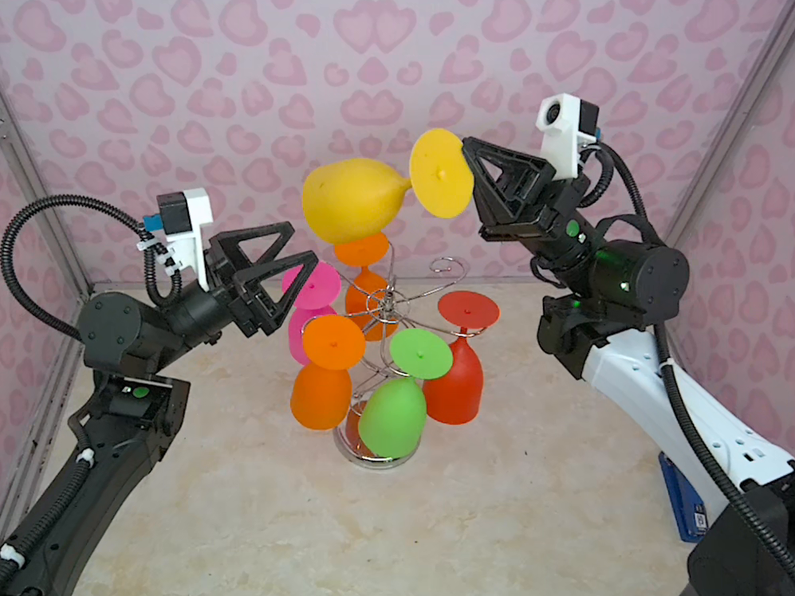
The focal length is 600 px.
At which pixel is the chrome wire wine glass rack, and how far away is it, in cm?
(383, 310), 76.0 cm
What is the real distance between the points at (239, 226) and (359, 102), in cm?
33.5
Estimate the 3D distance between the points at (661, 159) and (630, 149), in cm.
6.8
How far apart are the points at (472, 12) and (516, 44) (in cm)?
8.6
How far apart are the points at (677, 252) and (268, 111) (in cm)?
69.4
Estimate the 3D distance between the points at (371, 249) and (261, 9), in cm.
39.4
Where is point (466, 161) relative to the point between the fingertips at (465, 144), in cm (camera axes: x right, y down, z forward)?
0.2, 1.4, 0.2
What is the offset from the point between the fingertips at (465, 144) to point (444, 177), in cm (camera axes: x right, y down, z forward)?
-2.0, 3.1, -0.9
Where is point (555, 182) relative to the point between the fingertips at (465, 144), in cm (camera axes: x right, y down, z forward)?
8.5, 2.9, 1.7
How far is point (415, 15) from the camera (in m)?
0.879
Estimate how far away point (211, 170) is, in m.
1.065
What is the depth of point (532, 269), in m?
0.575
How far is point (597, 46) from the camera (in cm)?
90.9
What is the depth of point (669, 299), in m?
0.516
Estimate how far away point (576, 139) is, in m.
0.547
